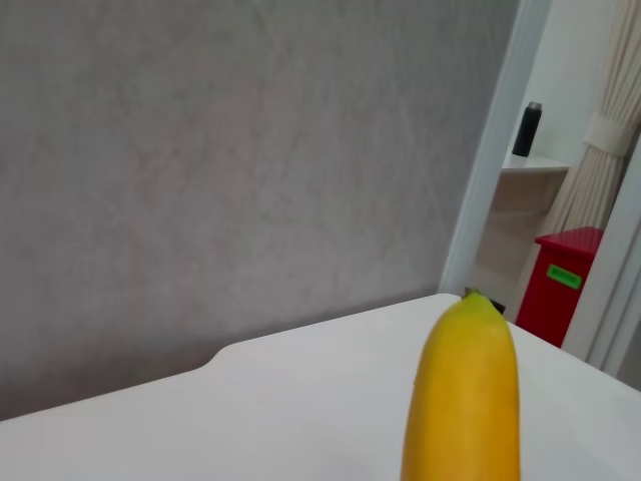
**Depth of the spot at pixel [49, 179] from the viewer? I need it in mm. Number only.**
421

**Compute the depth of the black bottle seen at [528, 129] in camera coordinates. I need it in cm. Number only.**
179.5

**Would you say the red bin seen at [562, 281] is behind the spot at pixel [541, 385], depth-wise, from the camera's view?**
yes

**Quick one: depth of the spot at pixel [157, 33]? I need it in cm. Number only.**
42.8

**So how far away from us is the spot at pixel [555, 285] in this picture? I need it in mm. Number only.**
1634

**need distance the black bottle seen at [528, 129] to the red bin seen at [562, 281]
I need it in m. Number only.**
0.468

